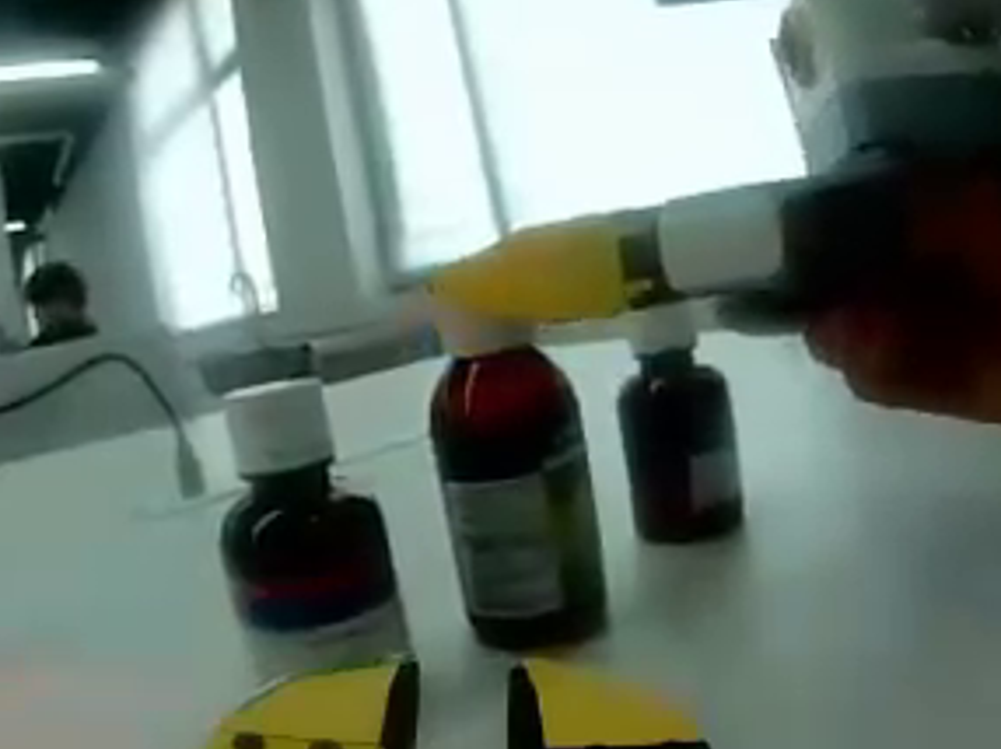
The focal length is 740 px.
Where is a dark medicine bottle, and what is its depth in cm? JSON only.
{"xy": [505, 411], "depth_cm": 22.1}
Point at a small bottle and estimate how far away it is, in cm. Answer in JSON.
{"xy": [677, 418], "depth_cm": 27.7}
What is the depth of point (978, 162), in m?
0.165
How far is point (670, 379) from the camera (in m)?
0.282
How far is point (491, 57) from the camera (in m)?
1.980
